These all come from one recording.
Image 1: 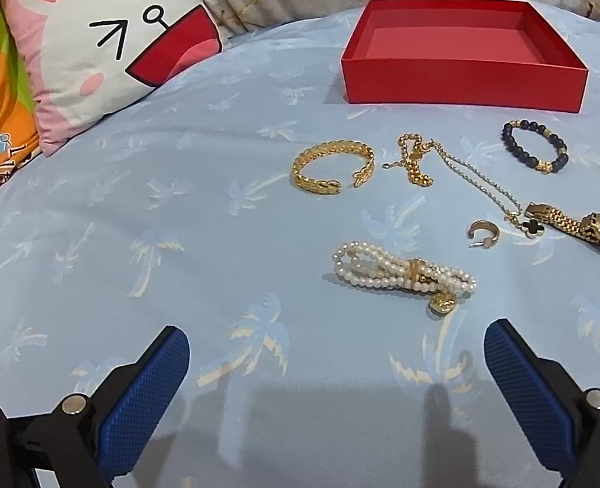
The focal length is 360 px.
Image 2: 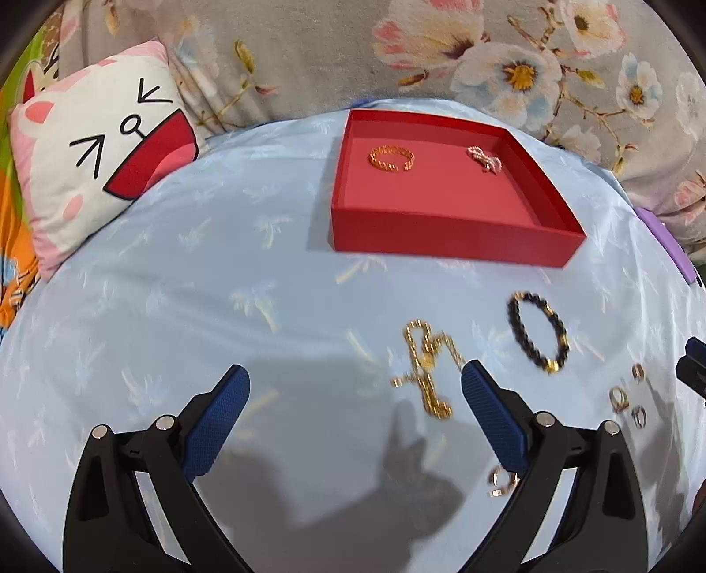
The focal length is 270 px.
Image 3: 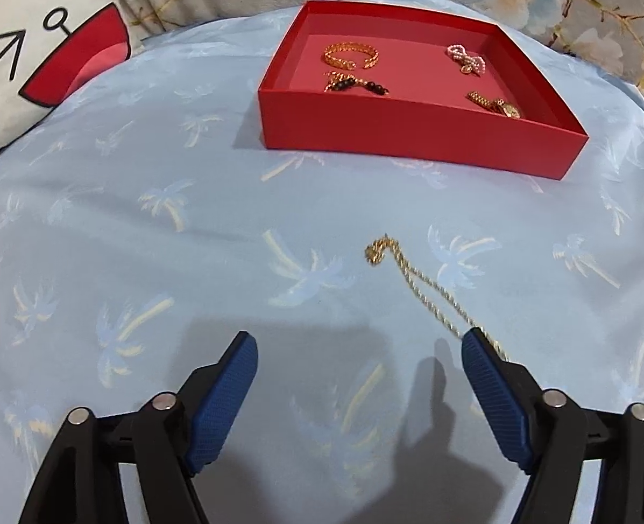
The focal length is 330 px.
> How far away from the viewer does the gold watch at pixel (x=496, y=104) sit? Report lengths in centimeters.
Looking through the camera, the gold watch at pixel (x=496, y=104) is about 25.2 cm away.
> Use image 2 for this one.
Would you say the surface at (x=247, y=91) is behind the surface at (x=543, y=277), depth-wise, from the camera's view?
Yes
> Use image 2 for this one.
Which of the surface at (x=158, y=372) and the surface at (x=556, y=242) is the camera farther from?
Of the surface at (x=158, y=372) and the surface at (x=556, y=242), the more distant from the viewpoint is the surface at (x=556, y=242).
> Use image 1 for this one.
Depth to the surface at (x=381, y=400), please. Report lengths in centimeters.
The distance between the lens and the surface at (x=381, y=400) is 13.5 cm.
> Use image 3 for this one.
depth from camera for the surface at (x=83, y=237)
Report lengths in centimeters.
The surface at (x=83, y=237) is at a depth of 17.0 cm.
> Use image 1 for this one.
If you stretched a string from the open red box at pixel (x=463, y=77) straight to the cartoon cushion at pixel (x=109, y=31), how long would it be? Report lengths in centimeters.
The distance of the open red box at pixel (x=463, y=77) from the cartoon cushion at pixel (x=109, y=31) is about 49.2 cm.
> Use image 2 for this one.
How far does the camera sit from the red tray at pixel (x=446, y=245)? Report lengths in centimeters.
The red tray at pixel (x=446, y=245) appears at a camera distance of 21.4 cm.
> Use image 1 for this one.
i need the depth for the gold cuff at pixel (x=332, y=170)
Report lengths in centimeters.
The distance from the camera to the gold cuff at pixel (x=332, y=170) is 25.7 cm.
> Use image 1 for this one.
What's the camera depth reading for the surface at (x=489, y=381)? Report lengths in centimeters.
In camera coordinates, the surface at (x=489, y=381) has a depth of 12.8 cm.
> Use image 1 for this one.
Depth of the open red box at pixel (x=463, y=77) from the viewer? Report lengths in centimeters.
The estimated depth of the open red box at pixel (x=463, y=77) from the camera is 28.0 cm.
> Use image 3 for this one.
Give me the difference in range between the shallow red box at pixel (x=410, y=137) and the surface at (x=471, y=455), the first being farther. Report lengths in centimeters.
Along the optical axis, the shallow red box at pixel (x=410, y=137) lies beyond the surface at (x=471, y=455) by 9.8 cm.
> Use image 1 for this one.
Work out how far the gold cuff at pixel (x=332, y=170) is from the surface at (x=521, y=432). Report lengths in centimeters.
As the crow flies, the gold cuff at pixel (x=332, y=170) to the surface at (x=521, y=432) is 20.6 cm.
